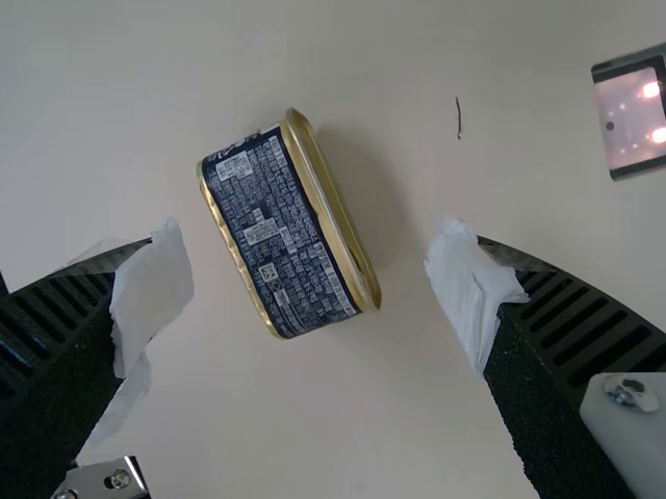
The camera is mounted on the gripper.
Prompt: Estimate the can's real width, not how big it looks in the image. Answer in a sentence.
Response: That'd be about 5.3 centimetres.

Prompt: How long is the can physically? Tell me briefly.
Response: Maybe 8.8 centimetres.

